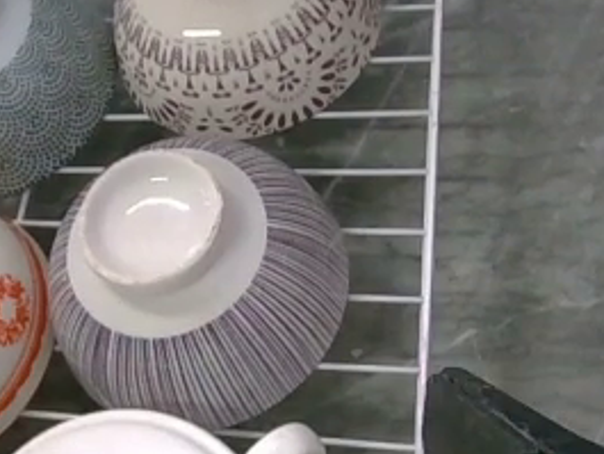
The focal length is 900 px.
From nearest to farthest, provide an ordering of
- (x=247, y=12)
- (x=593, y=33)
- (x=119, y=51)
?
(x=247, y=12) < (x=119, y=51) < (x=593, y=33)

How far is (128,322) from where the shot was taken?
286 mm

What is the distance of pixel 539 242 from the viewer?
14.62 inches

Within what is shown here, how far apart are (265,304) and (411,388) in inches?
3.62

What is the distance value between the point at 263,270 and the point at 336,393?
8.9 cm

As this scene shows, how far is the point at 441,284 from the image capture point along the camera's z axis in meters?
0.371

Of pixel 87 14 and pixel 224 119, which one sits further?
pixel 87 14

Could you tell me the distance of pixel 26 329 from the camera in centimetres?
32.2

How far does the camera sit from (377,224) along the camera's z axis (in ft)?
1.272

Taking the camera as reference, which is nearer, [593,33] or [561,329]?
[561,329]

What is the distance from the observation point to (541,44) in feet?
1.359

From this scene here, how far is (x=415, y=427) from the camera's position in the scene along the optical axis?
336 mm

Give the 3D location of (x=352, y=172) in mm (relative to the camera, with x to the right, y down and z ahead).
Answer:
(21, -24, 399)

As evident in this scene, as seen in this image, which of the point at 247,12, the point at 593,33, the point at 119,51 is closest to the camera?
the point at 247,12

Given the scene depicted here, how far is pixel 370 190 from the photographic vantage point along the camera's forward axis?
1.296 ft

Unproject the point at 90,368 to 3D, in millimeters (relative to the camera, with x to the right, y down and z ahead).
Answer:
(-72, 48, 298)

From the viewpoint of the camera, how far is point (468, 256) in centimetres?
37.4

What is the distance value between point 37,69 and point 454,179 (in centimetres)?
17.9

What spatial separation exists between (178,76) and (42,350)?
0.117 meters

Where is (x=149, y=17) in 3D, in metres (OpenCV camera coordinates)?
(-0.059, -0.081, 0.347)

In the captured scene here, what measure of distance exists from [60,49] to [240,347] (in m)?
0.155

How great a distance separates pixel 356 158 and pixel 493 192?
0.061m
